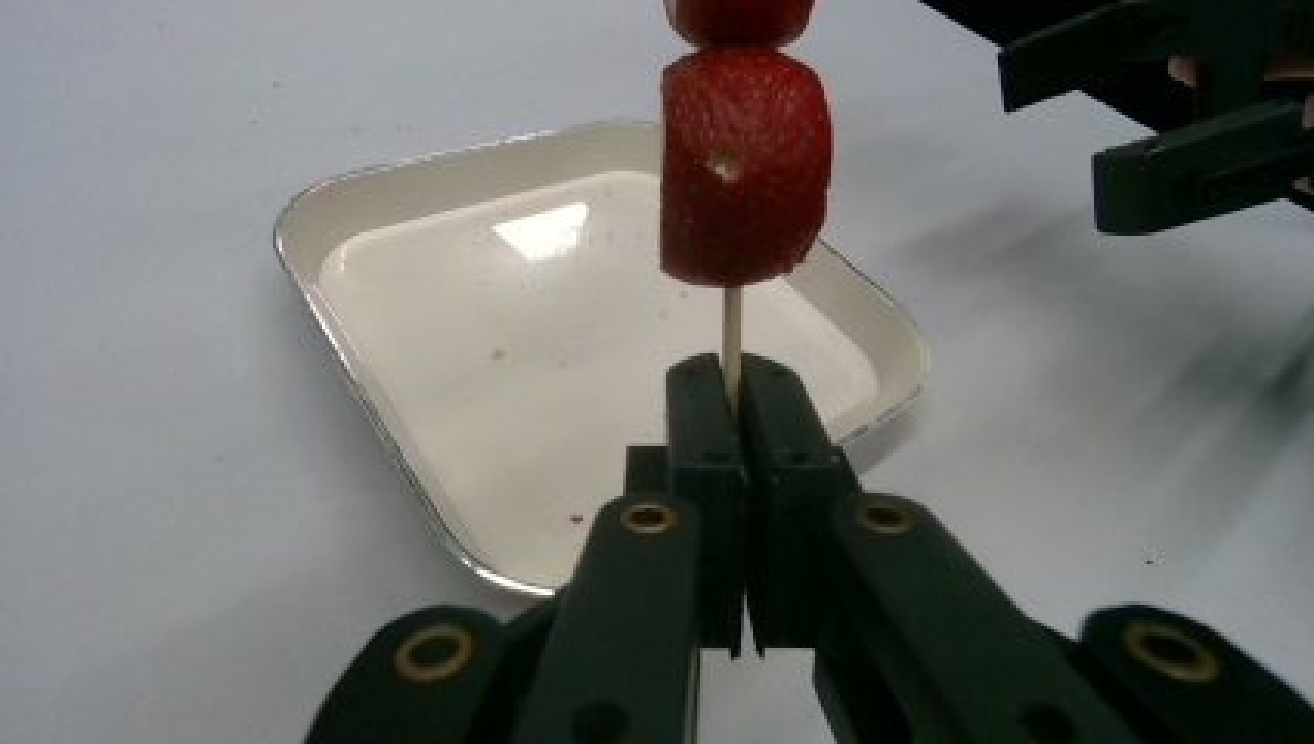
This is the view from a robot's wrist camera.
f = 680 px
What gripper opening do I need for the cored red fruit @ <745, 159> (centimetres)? 2.1 cm
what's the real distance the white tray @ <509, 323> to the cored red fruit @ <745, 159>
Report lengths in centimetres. 12.7 cm
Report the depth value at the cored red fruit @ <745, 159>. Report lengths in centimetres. 8.1 cm
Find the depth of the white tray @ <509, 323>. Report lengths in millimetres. 195 mm
